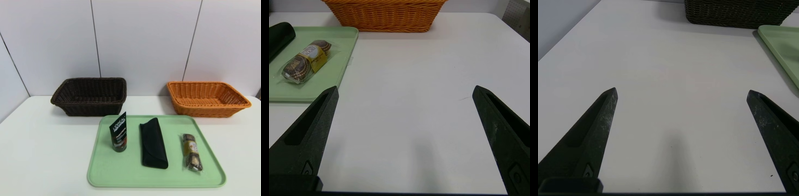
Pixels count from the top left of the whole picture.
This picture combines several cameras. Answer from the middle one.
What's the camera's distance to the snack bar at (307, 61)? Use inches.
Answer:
11in.
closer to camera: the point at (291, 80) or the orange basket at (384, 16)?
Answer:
The point at (291, 80).
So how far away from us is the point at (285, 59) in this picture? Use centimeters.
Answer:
34cm.
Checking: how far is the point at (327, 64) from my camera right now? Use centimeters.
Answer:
34cm.
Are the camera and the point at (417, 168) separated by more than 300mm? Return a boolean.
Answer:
False
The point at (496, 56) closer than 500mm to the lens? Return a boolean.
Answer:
True
